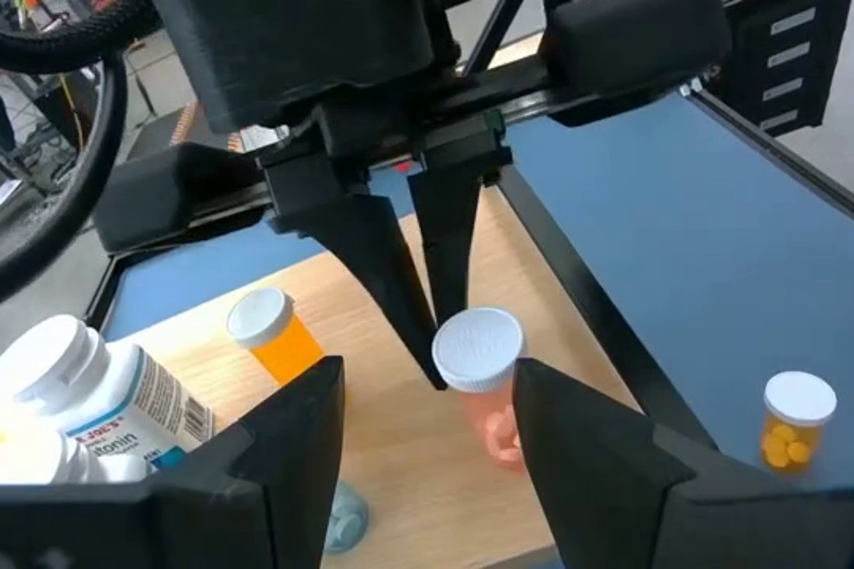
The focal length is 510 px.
Starting from the current fingertip position, how should the arm move in the gripper frame to reach the white-capped pink bottle at pixel (483, 380)? Answer in centimeters.
1.6 to the right, 1.4 down and 2.4 forward
I need to line up with the orange bottle at pixel (274, 335). How far sideways? Answer in centimeters.
5.2 to the left
How far does the orange bottle at pixel (274, 335) lie from the point of view of this shot? Answer in centimeters.
19.2
